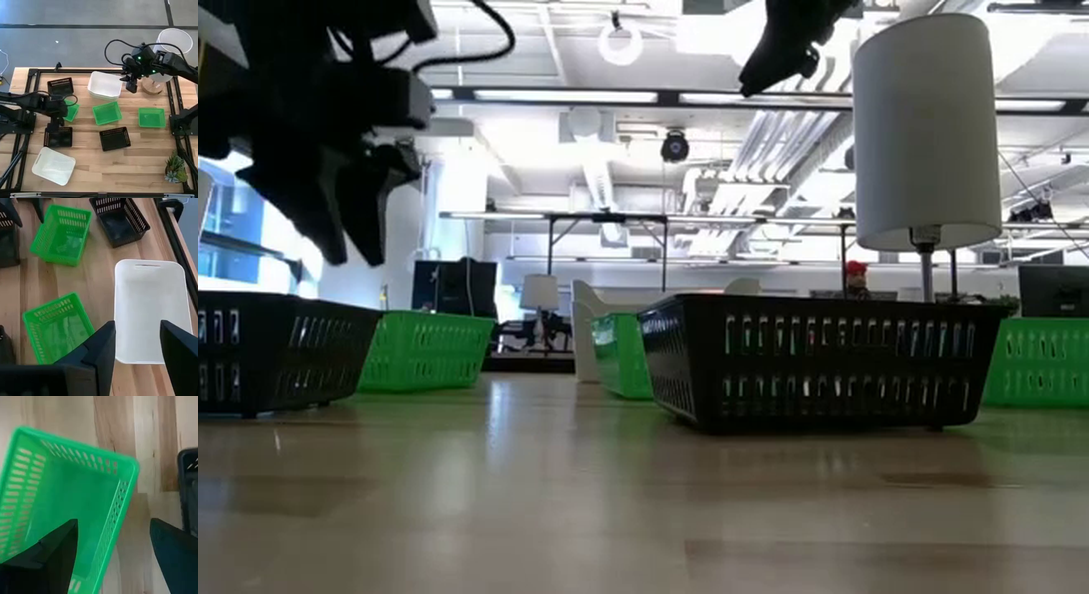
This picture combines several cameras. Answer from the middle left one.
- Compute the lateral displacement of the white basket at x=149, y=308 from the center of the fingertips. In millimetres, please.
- Best guess: 54 millimetres to the right.
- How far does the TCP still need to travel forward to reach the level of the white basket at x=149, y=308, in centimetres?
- The white basket at x=149, y=308: 29.4 centimetres.
